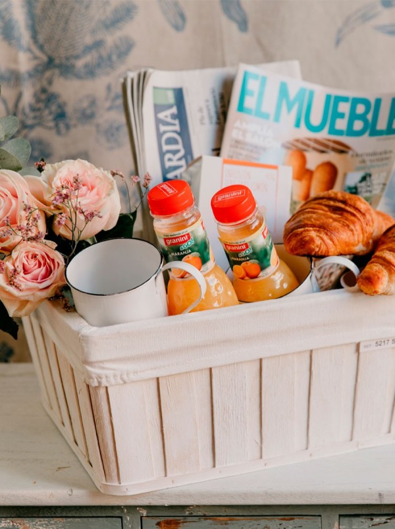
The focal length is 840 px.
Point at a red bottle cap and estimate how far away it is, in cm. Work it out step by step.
Pixel: (170, 197)
Edges: (148, 203), (191, 192)
Size in pixels = sqrt((191 - 148)^2 + (203 - 192)^2) = 44 px
Physical size ≈ 3.7 cm
Depth = focal length * physical size / size in pixels = 840 * 3.7 / 44 = 70.6 cm
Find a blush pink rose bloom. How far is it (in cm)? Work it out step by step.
Pixel: (87, 199)
Edges: (26, 176), (117, 219)
Size in pixels = sqrt((117 - 26)^2 + (219 - 176)^2) = 101 px
Physical size ≈ 8.6 cm
Depth = focal length * physical size / size in pixels = 840 * 8.6 / 101 = 71.5 cm
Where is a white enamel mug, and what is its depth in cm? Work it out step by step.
Pixel: (123, 282)
Edges: (68, 283), (205, 280)
Size in pixels = sqrt((205 - 68)^2 + (283 - 280)^2) = 137 px
Physical size ≈ 11.7 cm
Depth = focal length * physical size / size in pixels = 840 * 11.7 / 137 = 71.7 cm
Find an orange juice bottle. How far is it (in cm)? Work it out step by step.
Pixel: (186, 248)
Edges: (162, 182), (207, 307)
Size in pixels = sqrt((207 - 162)^2 + (307 - 182)^2) = 133 px
Physical size ≈ 11.3 cm
Depth = focal length * physical size / size in pixels = 840 * 11.3 / 133 = 71.4 cm
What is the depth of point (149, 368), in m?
0.701
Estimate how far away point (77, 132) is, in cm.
101.2
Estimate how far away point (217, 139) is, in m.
0.948
